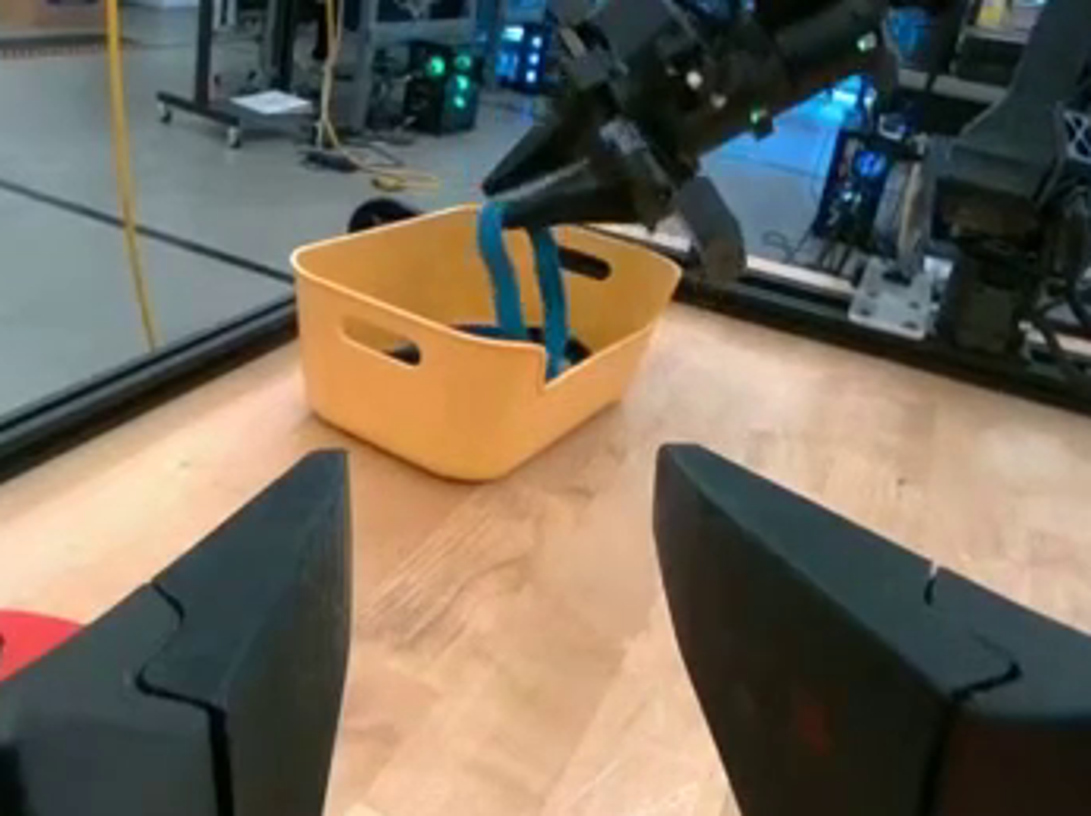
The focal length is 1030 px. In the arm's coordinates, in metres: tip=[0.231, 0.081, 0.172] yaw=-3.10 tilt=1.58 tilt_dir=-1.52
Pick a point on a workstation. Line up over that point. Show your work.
Workstation: pixel (559, 527)
Spot straight below the gripper: below the picture
Offset right in the picture: about 0.080 m
Offset up in the picture: about 0.287 m
Picture right, in the arm's axes = (cos(yaw), sin(yaw)) = (cos(-3.10), sin(-3.10)) = (-0.999, -0.042)
Picture up, in the arm's axes = (-sin(yaw), cos(yaw)) = (0.042, -0.999)
Move = offset right * picture right + offset up * picture up = 0.080 * (-0.999, -0.042) + 0.287 * (0.042, -0.999) = (-0.068, -0.290) m
New position = tip + move = (0.231, 0.081) + (-0.068, -0.290) = (0.163, -0.209) m
Length of the move = sqrt((-0.068)^2 + (-0.290)^2) = 0.298 m
Lined up before the move (within 0.02 m)? 0.298 >= 0.02, so no
